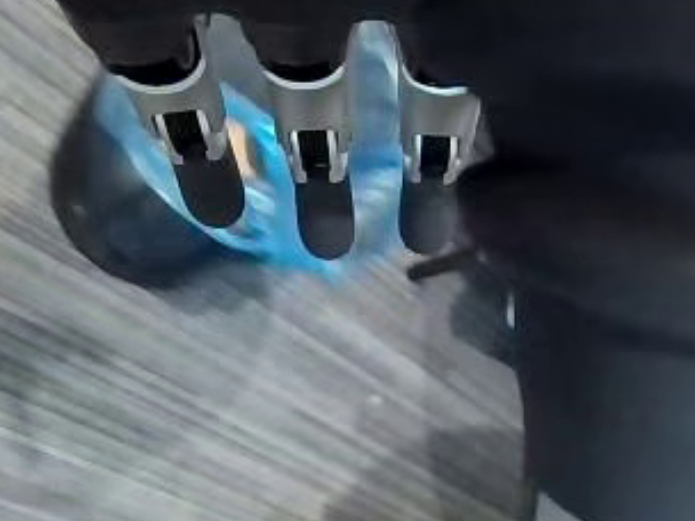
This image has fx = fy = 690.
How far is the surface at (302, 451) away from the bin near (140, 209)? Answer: 28.1 cm.
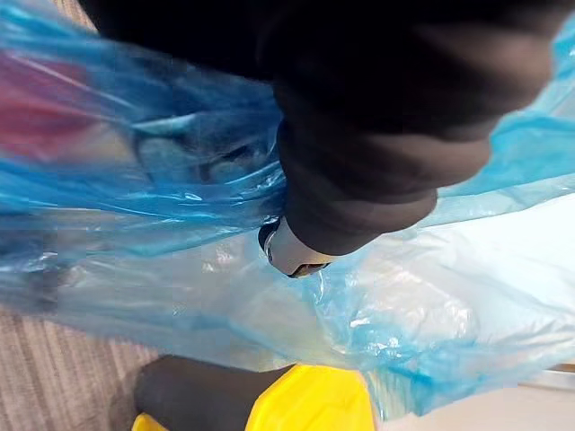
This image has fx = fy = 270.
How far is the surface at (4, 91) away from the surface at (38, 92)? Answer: 1.5 cm.
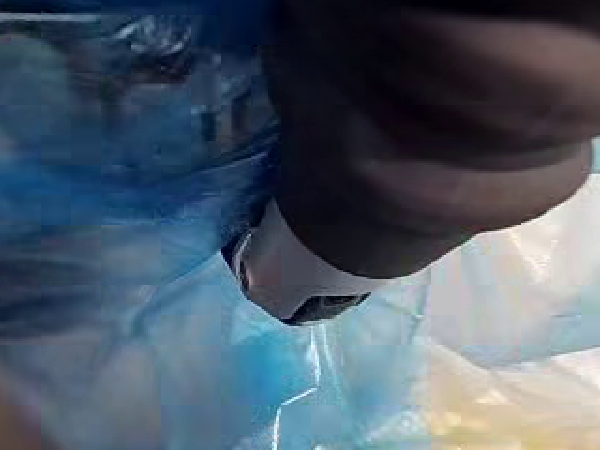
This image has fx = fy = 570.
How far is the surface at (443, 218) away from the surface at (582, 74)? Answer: 2.8 cm.
